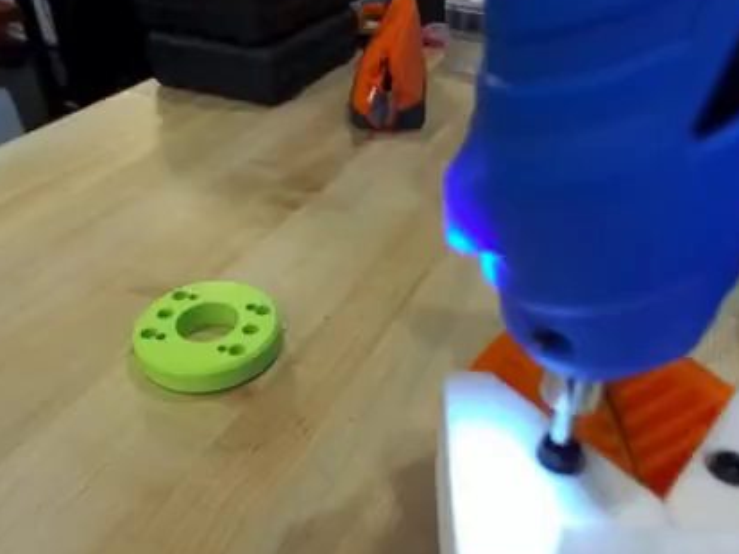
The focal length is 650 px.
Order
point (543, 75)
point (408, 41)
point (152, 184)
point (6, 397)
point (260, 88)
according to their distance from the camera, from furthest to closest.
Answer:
point (260, 88), point (408, 41), point (152, 184), point (6, 397), point (543, 75)

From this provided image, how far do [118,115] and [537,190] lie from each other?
27.58 inches

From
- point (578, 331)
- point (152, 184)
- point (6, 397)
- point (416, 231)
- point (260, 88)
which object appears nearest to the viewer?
point (578, 331)

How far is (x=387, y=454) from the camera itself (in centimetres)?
35.2

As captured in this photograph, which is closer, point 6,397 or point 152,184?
point 6,397

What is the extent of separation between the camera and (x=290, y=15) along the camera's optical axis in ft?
2.441

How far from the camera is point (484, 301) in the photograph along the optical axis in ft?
1.520

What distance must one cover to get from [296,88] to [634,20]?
0.718 metres

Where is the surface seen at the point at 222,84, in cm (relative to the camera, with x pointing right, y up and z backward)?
(-16.3, 21.5, -75.2)

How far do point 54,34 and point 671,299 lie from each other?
9.188 ft

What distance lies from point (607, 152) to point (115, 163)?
606mm

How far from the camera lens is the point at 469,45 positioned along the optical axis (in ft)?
2.700

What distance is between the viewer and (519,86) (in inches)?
4.05

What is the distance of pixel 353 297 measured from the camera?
467 mm

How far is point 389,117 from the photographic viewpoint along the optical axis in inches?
26.80

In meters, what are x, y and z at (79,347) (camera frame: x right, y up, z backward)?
(-0.182, -0.045, -0.424)

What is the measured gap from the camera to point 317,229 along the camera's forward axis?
0.541 m

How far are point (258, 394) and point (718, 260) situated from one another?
1.037 ft

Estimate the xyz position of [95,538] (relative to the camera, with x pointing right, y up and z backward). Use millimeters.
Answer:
(-129, -124, -314)

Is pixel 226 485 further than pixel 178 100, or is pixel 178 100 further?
pixel 178 100

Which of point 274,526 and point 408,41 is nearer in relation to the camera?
point 274,526

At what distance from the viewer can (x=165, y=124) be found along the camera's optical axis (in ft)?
2.317

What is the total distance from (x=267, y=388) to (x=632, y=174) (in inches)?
12.69
